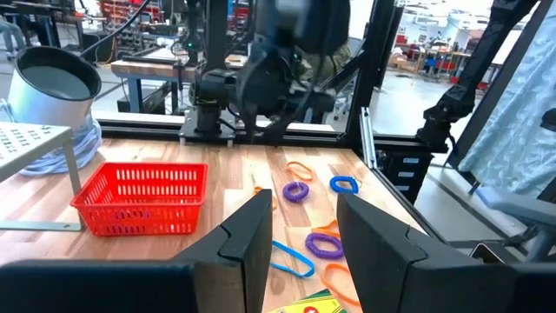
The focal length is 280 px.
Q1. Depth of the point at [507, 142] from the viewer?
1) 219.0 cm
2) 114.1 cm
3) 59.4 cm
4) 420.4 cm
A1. 1

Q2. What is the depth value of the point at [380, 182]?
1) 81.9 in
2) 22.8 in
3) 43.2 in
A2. 2

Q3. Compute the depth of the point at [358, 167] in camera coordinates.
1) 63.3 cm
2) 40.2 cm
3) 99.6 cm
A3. 1

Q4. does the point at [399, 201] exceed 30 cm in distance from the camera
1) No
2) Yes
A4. 2

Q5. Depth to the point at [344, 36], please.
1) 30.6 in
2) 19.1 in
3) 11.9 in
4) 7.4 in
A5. 3

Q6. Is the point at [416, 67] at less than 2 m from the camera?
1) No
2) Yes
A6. 1

